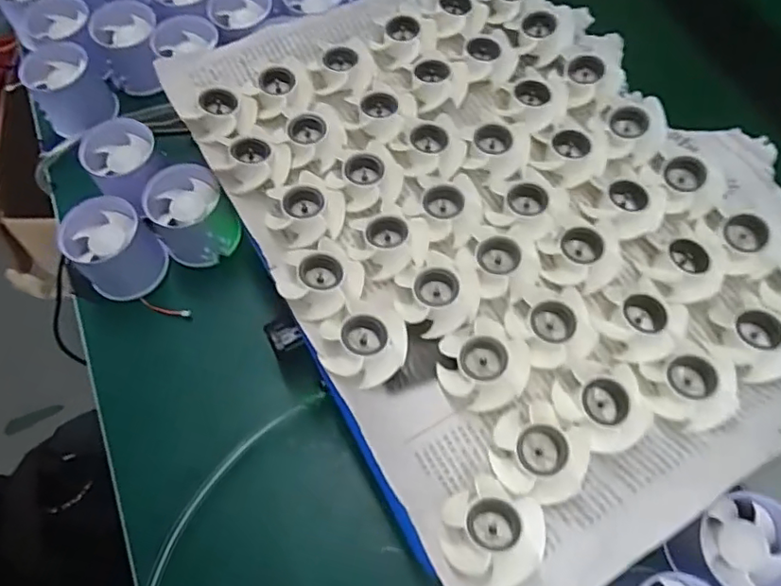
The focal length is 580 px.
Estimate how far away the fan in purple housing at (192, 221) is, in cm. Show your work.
Opposite edges: (161, 169), (218, 263)
Real span ~ 7.8 cm
Span in pixels = sqrt((218 - 161)**2 + (263 - 169)**2) = 110 px
Depth = focal length * real span / span in pixels = 580 * 7.8 / 110 = 41.1 cm
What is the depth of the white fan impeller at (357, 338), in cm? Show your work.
Opposite edges: (315, 347), (408, 347)
Real span ~ 4.7 cm
Span in pixels = 408 - 315 = 93 px
Depth = focal length * real span / span in pixels = 580 * 4.7 / 93 = 29.3 cm
